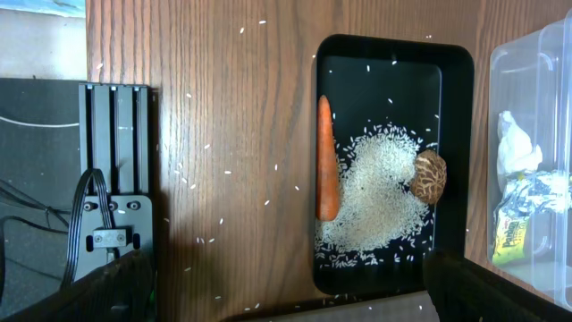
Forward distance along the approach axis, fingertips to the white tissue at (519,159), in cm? Still 25.7 centimetres.
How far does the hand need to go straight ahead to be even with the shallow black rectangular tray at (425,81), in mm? I'd say 287 millimetres.
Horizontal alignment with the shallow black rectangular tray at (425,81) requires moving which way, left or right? From what I can see, right.
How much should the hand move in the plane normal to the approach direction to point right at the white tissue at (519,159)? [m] It's 0.292 metres right and 0.085 metres down.
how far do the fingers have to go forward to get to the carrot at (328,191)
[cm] 19.3 centimetres.
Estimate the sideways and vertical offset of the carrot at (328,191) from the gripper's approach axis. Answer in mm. The gripper should go 43 millimetres right and 93 millimetres down.
